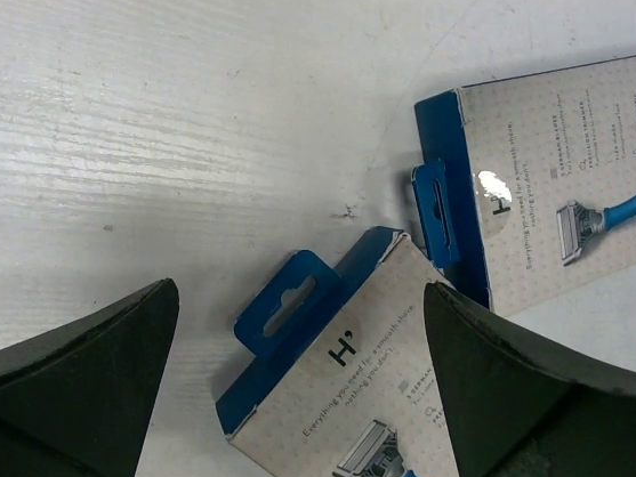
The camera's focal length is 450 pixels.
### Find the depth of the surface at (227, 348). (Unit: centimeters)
Somewhere near 20.4 cm.

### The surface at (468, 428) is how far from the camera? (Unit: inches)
4.2 in or so.

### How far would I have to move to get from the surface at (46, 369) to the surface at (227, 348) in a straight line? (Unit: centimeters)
12.9 cm or so.

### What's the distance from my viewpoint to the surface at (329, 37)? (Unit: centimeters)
Somewhere near 21.1 cm.

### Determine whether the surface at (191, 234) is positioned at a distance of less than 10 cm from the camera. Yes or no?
No.

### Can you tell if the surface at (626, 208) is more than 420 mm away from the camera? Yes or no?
No.

